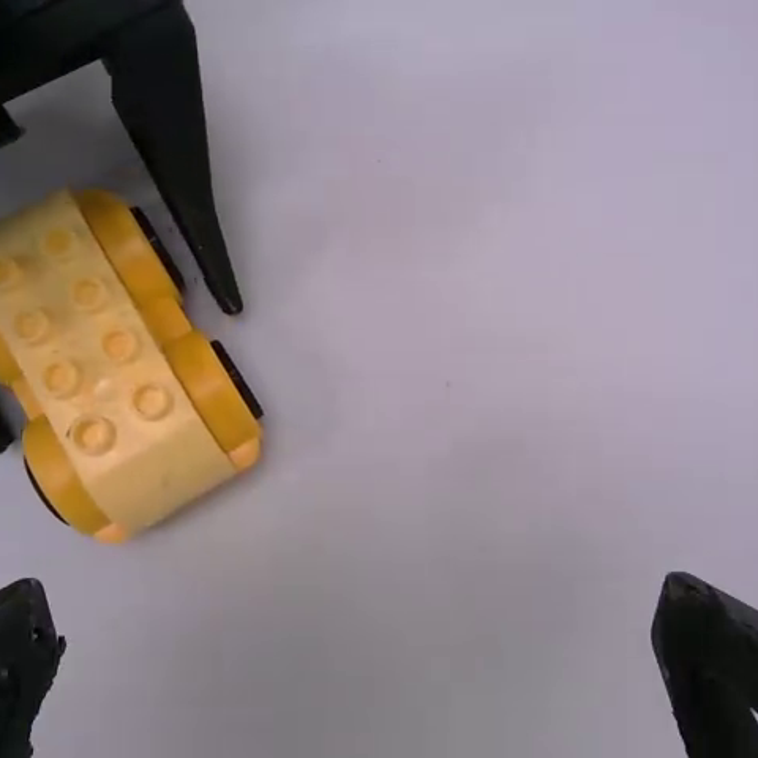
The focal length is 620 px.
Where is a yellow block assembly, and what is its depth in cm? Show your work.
Pixel: (62, 299)
Endpoints: (10, 218), (182, 505)
Size in the image = √((182 - 10)² + (505 - 218)²) = 335 px
Actual size ≈ 8.7 cm
Distance from the camera = focal length · actual size / size in the image = 620 · 8.7 / 335 = 16.1 cm
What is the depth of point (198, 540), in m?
0.184
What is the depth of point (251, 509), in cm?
18.7
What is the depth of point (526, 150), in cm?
21.6
